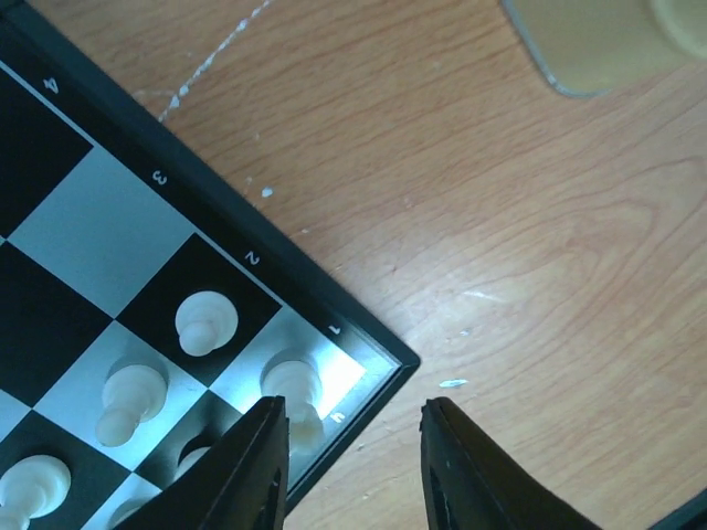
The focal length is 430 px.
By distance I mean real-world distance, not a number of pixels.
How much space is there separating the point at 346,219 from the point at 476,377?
0.077 metres

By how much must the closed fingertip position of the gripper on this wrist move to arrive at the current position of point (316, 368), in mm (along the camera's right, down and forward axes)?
(-11, -5, 33)

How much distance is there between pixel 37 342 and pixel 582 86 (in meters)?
0.179

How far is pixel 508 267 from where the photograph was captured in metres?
0.156

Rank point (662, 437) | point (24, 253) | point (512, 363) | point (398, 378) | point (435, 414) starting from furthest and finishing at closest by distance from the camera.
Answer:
point (662, 437), point (512, 363), point (398, 378), point (24, 253), point (435, 414)

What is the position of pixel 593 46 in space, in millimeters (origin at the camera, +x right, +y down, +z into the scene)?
(70, -63, 122)

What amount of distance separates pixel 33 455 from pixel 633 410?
214 mm

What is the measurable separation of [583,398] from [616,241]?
64 mm

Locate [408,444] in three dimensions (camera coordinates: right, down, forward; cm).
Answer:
(2.1, 6.5, 15.8)

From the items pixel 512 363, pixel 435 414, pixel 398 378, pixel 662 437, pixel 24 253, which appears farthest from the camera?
pixel 662 437

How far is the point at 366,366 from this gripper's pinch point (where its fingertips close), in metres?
0.037

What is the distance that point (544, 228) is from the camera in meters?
0.157

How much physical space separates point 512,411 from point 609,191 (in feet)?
0.298

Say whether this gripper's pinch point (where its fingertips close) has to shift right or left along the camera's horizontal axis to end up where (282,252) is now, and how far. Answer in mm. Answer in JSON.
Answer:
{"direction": "left", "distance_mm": 20}

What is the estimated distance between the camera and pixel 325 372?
129mm

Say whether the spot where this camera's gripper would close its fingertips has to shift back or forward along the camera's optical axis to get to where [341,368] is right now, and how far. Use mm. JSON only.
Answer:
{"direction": "forward", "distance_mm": 35}

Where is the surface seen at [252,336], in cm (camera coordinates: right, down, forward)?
(-2.8, 2.0, 12.3)

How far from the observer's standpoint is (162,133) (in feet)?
0.363

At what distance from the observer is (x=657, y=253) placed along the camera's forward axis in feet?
0.556

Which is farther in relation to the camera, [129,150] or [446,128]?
[446,128]

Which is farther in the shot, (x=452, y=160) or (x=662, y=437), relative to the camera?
(x=662, y=437)

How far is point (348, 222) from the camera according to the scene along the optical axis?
14.0cm

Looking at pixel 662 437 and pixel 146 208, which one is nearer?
pixel 146 208

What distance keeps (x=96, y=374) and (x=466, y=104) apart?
138 millimetres

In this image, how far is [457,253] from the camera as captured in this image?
5.93 inches

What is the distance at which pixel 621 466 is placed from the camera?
0.600ft

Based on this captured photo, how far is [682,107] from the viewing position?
16.1cm
